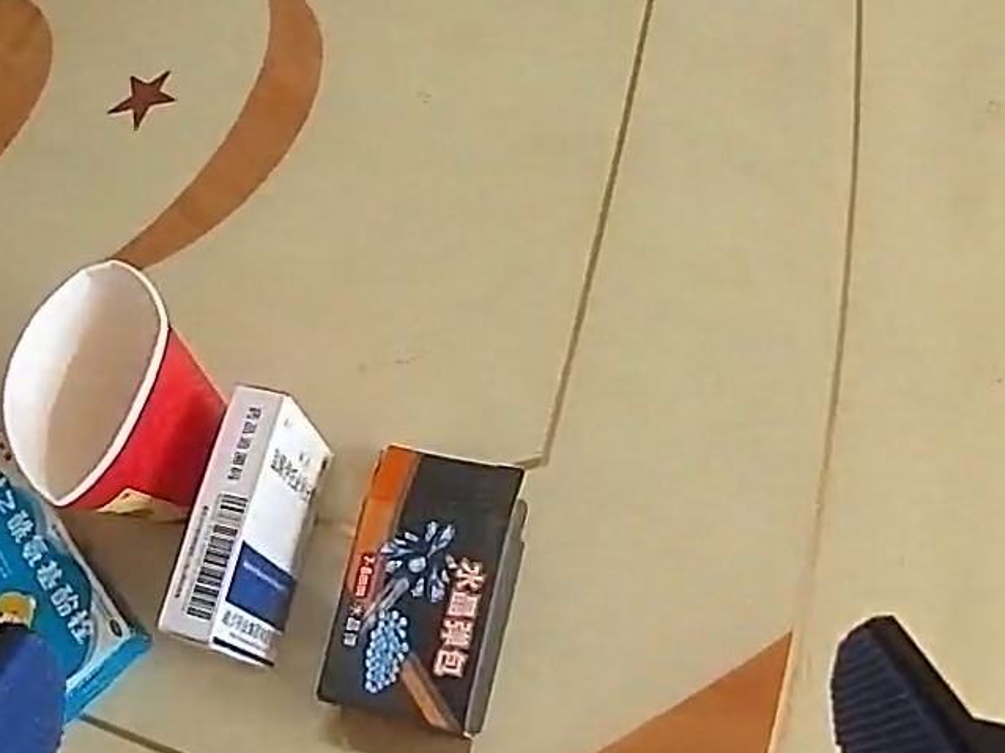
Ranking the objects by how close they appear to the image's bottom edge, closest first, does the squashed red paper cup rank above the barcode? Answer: No
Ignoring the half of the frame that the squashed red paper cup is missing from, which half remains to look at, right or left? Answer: Left
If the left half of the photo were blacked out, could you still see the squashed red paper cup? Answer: No
